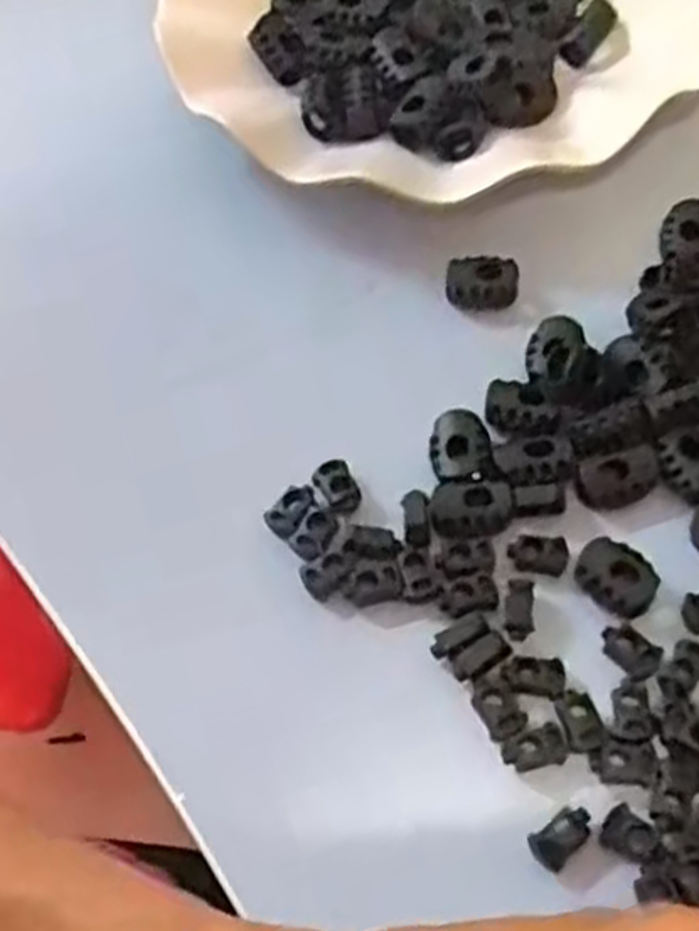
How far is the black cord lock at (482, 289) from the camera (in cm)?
32.2
